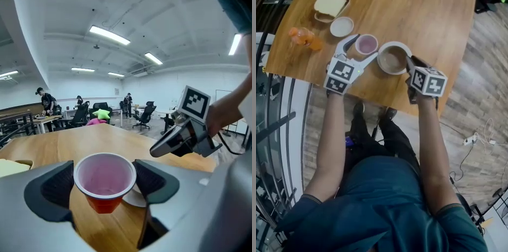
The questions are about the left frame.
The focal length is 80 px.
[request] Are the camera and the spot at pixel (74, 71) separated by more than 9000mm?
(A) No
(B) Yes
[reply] (A)
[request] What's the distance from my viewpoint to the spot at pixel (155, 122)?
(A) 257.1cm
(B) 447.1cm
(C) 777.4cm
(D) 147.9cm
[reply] (B)
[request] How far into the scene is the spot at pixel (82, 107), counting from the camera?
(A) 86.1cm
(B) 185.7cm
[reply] (B)
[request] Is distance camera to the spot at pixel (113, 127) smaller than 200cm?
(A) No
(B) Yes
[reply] (B)
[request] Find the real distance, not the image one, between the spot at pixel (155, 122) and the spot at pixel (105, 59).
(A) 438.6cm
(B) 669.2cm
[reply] (A)
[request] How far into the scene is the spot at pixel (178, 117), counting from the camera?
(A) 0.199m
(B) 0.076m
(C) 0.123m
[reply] (A)
